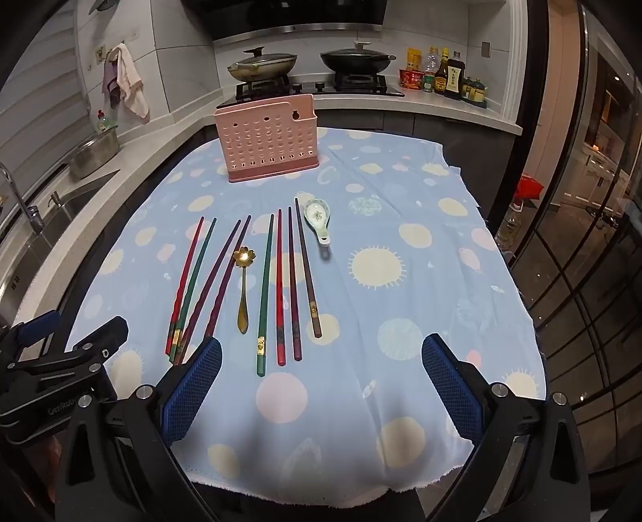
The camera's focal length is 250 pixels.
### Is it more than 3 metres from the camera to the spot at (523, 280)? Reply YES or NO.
NO

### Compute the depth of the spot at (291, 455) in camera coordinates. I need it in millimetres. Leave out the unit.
165

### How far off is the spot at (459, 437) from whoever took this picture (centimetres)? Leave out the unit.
16.1

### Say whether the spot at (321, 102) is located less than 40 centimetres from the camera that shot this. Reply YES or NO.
NO

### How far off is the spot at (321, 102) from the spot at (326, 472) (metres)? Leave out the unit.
0.939

